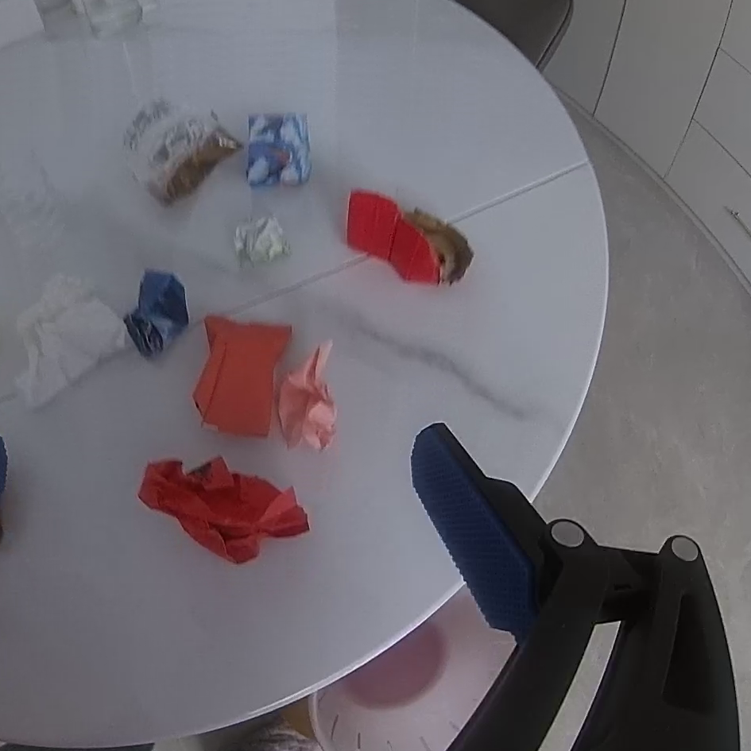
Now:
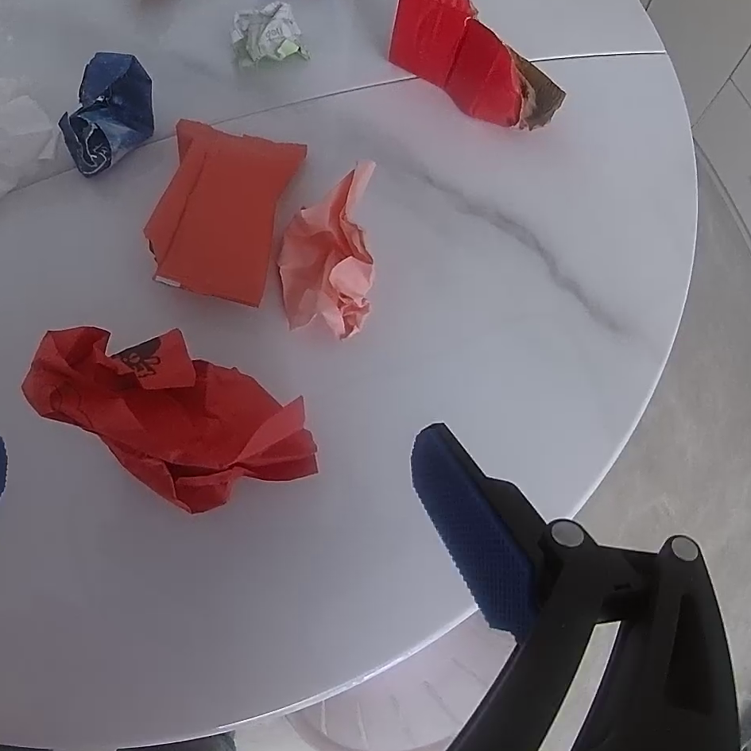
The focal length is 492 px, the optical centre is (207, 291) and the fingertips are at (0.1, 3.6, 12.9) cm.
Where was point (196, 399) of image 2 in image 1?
[234, 493]
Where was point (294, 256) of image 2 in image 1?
[287, 403]
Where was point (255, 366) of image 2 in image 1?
[267, 473]
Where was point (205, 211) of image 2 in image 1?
[230, 382]
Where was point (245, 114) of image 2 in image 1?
[249, 303]
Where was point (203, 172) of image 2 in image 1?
[225, 356]
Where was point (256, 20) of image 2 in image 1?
[251, 231]
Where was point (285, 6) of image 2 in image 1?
[272, 218]
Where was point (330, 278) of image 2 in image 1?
[309, 416]
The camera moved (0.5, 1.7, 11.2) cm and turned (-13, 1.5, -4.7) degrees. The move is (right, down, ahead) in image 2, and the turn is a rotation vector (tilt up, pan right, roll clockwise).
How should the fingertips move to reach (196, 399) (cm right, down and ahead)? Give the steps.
Match in image 1: (234, 493)
Lens distortion: too large to triangulate
Depth by eye ≈ 12.7 cm
Right of the camera = (x - centre x) × depth / focal length = (196 - 207) × 12.7 / 492 = -0.3 cm
Down from the camera = (y - centre y) × depth / focal length = (399 - 291) × 12.7 / 492 = 2.8 cm
From the fingertips = (right, down, depth) - fingertips = (-0.3, 2.8, 12.7) - (0.1, 3.6, 12.9) = (-0.4, -0.8, -0.2) cm
If I closed now, would that point be between the fingertips? yes
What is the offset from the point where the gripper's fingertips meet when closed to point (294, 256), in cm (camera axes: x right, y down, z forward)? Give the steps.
Match in image 1: (287, 403)
Lens distortion: too large to triangulate
Depth by eye ≈ 17.5 cm
Right of the camera = (x - centre x) × depth / focal length = (294 - 207) × 17.5 / 492 = 3.1 cm
Down from the camera = (y - centre y) × depth / focal length = (256 - 291) × 17.5 / 492 = -1.2 cm
From the fingertips = (right, down, depth) - fingertips = (3.1, -1.2, 17.5) - (0.1, 3.6, 12.9) = (3.0, -4.8, 4.6) cm
If I closed now, would that point be between the fingertips? no
